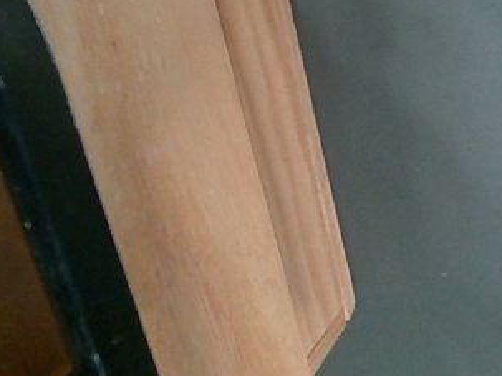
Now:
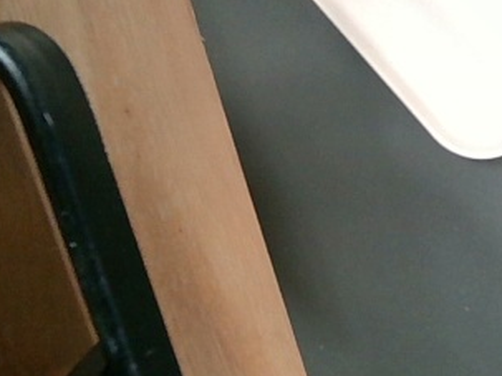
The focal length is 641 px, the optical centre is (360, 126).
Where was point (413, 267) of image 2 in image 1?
out of view
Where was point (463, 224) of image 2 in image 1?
out of view
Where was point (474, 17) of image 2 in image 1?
out of view
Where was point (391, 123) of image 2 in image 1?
out of view
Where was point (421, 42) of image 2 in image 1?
out of view
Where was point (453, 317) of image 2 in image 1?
out of view
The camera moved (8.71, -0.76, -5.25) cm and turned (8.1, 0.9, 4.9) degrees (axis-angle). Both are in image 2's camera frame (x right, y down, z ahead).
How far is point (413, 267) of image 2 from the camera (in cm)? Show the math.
Match in image 1: out of view, so can't triangulate
Depth by eye: about 41.4 cm
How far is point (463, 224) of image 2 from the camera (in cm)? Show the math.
Match in image 1: out of view, so can't triangulate
Depth by eye: about 39.5 cm
